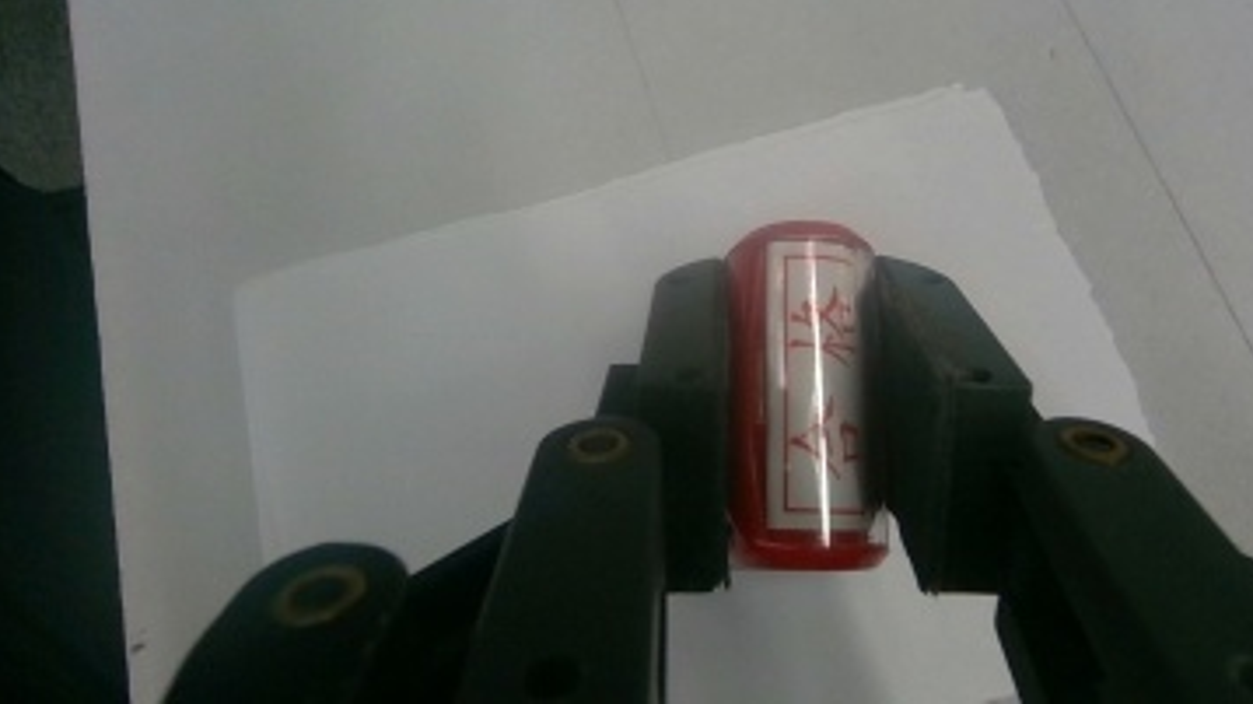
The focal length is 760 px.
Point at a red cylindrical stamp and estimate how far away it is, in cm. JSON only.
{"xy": [806, 502], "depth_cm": 8.4}
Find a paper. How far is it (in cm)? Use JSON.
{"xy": [435, 341], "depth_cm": 13.4}
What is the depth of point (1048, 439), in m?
0.071
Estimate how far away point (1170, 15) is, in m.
0.162
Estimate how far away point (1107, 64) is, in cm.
15.8
